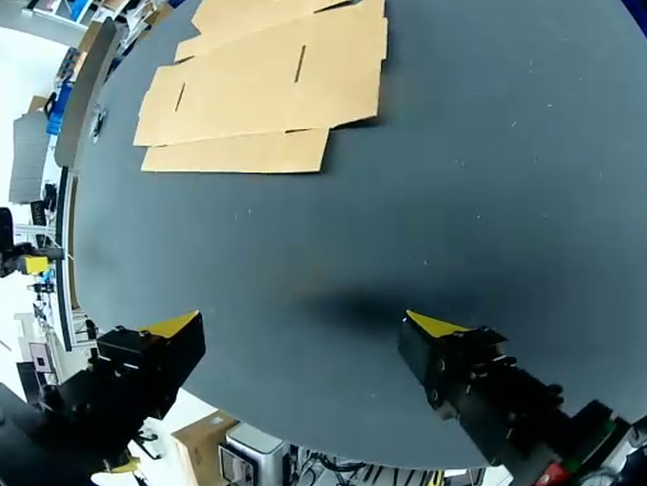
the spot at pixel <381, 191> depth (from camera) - 7 in
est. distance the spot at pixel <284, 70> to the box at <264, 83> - 1 in
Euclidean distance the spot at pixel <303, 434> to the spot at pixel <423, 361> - 7 in
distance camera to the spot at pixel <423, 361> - 3 in
